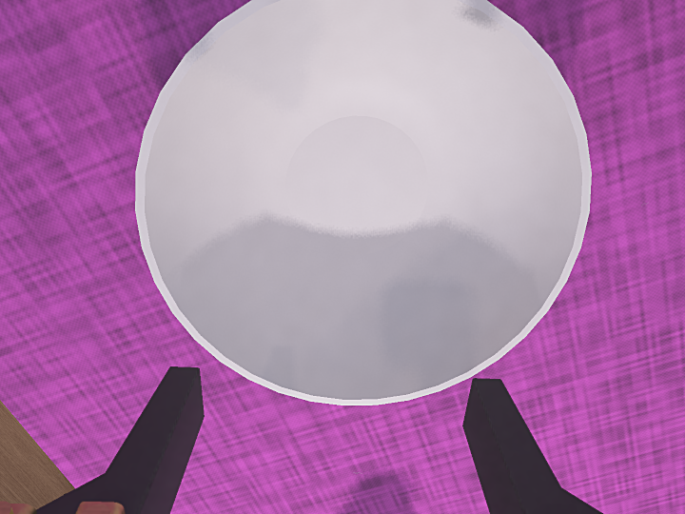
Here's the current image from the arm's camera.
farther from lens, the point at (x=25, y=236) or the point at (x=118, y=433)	point at (x=118, y=433)
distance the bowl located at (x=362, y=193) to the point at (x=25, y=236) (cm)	15.3
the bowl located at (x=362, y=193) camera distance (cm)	20.6
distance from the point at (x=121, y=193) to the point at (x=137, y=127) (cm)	3.1
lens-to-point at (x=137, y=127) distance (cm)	19.6
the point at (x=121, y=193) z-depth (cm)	20.8
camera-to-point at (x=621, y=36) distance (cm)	18.7
